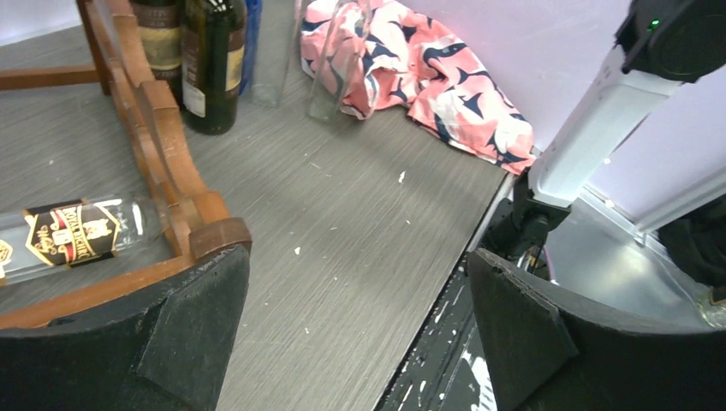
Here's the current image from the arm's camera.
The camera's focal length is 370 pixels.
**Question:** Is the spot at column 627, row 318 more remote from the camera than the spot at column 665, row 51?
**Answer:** Nope.

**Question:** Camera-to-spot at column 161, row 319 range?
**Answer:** Around 0.084 m.

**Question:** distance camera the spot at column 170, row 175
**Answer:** Close to 0.233 m.

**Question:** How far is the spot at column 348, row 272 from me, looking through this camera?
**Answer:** I'd say 0.502 m.

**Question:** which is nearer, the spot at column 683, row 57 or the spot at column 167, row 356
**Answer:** It looks like the spot at column 167, row 356 is nearer.

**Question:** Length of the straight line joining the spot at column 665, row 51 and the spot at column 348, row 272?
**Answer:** That's roughly 0.402 m.

